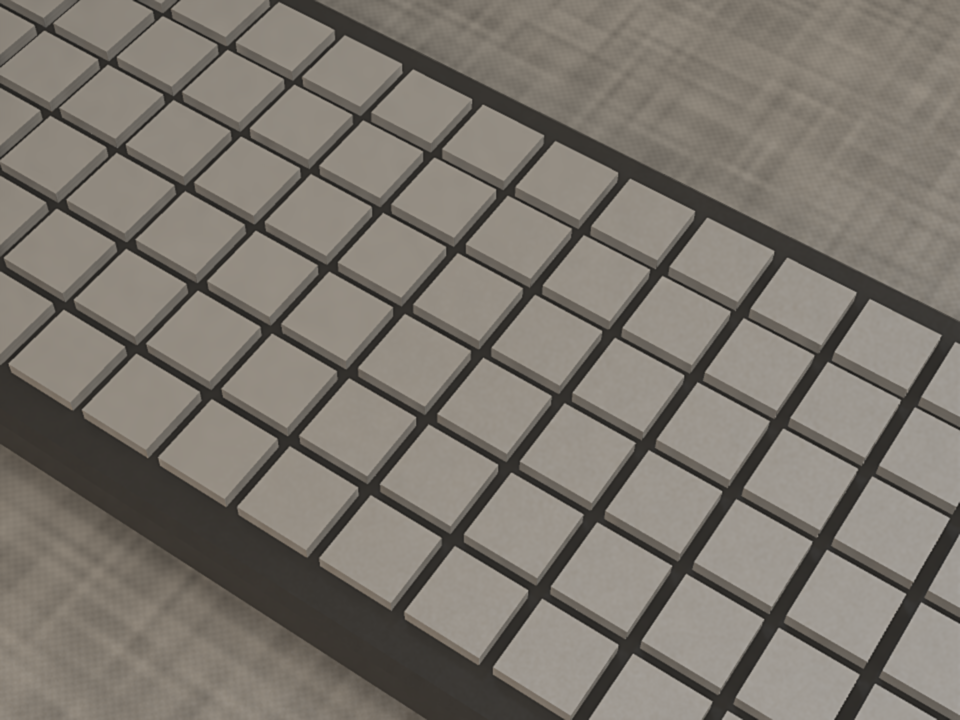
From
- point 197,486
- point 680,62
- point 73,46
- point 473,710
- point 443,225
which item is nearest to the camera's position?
point 473,710

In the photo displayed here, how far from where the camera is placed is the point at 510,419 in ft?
1.04

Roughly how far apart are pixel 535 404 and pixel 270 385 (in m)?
0.05

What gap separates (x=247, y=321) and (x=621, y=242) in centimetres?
7.9

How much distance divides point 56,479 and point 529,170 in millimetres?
119

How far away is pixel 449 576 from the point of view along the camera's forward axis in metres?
0.30

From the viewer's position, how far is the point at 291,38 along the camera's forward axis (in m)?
0.38

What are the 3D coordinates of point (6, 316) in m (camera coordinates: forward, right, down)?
(0.329, -0.095, -0.009)

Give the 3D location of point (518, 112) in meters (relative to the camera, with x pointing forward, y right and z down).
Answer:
(0.368, 0.009, -0.055)

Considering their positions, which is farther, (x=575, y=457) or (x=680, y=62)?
(x=680, y=62)

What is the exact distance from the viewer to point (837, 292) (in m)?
0.34

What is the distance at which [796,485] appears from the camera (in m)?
0.31

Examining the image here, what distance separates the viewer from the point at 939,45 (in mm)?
402

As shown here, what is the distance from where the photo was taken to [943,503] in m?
0.31

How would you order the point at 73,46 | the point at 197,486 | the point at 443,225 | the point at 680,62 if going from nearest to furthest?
the point at 197,486 → the point at 443,225 → the point at 73,46 → the point at 680,62

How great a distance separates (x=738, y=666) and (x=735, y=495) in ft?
0.12

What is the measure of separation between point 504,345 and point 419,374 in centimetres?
1.8

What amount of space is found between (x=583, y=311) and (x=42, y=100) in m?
0.13

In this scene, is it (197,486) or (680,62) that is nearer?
(197,486)

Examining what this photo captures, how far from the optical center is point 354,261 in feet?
1.11

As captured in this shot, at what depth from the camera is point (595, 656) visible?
0.29 m

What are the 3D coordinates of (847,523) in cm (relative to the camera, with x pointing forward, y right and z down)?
(30.6, 6.8, 3.0)
